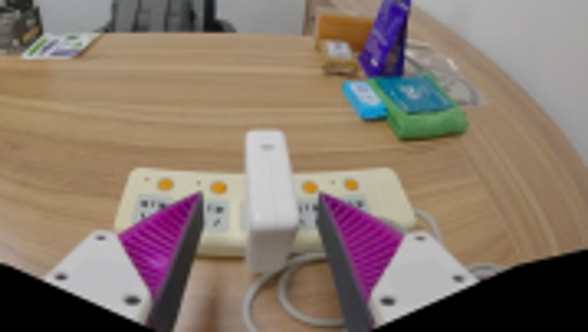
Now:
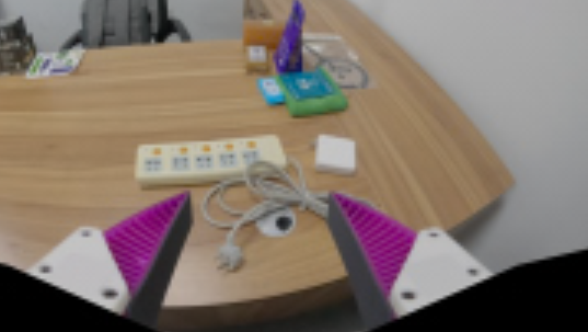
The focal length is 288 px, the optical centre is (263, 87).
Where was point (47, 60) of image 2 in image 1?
[53, 42]
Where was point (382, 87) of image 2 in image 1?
[493, 105]
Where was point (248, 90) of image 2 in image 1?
[329, 97]
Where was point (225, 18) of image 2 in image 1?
[279, 32]
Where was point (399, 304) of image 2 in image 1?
on the gripper
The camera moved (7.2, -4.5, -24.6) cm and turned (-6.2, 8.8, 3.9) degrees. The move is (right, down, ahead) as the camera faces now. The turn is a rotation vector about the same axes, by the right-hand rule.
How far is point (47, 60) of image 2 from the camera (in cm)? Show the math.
Same point in image 1: (53, 42)
Lens distortion: too large to triangulate
Depth by eye ~ 71.2 cm
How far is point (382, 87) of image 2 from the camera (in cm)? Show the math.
Same point in image 1: (493, 105)
Lens distortion: too large to triangulate
Depth by eye ~ 77.8 cm
